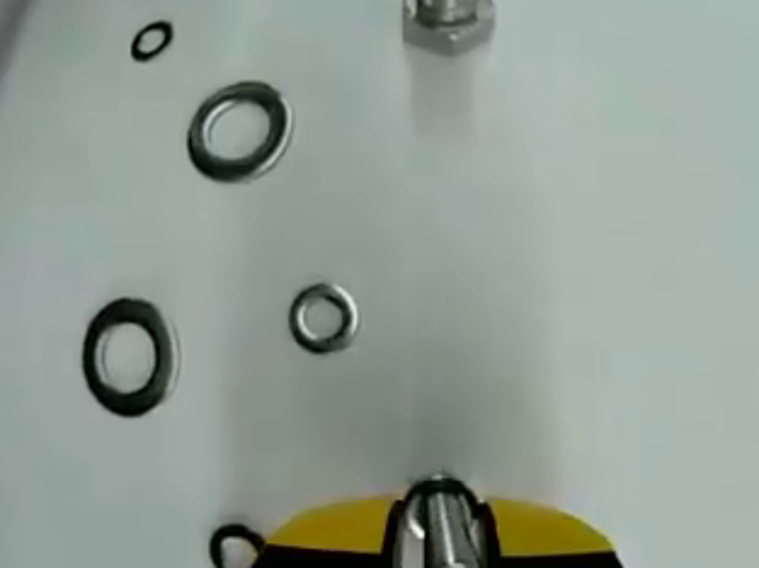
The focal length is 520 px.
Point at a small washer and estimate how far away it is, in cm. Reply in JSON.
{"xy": [323, 292], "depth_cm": 14.2}
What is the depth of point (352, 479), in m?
0.132
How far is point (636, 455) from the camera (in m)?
0.133
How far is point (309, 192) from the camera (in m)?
0.148
